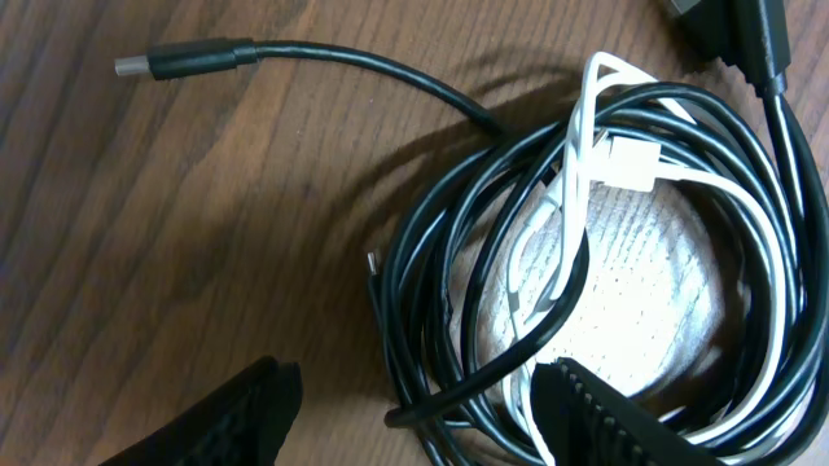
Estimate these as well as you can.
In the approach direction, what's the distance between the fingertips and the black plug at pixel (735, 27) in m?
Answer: 0.064
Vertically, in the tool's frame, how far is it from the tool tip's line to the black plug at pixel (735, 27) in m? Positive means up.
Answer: +0.073
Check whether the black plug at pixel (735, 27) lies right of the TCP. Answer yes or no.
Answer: Yes
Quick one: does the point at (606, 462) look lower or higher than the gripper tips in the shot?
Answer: Lower
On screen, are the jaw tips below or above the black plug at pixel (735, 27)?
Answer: Below
